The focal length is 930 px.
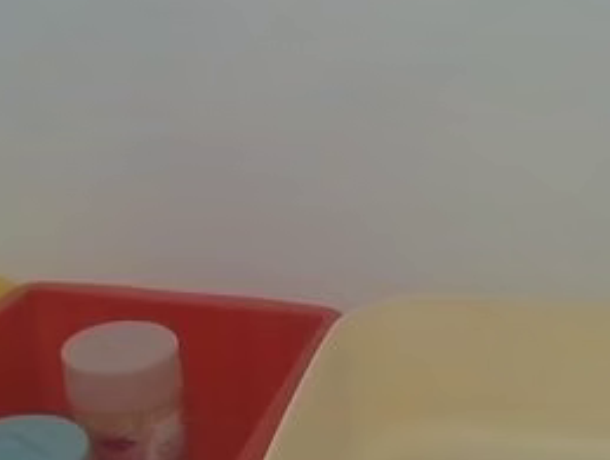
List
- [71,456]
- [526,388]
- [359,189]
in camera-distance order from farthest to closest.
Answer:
1. [359,189]
2. [526,388]
3. [71,456]

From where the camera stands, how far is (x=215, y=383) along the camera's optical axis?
48.2 centimetres

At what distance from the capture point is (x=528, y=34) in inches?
18.76

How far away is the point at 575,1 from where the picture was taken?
1.531 feet

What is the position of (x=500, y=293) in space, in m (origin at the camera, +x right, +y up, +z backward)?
(0.110, -0.036, -0.521)

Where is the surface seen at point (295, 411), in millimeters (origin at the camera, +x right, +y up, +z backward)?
(-4, -70, -351)

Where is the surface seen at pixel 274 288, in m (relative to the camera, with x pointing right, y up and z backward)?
(-0.018, -0.036, -0.551)

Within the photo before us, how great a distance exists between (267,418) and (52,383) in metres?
0.190

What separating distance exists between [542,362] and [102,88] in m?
0.285

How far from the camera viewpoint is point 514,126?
49.1cm

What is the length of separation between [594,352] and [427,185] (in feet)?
0.419

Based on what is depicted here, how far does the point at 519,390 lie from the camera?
0.465m

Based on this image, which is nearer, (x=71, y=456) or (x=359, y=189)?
(x=71, y=456)

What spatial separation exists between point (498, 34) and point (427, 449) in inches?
8.34

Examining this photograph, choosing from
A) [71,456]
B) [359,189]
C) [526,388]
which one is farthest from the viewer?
[359,189]

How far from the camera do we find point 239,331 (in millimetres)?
471

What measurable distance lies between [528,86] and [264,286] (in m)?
0.187

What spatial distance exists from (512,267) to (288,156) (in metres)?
0.138

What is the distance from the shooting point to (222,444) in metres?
0.467

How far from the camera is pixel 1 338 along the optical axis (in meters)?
0.469

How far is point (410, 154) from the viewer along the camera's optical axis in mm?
509
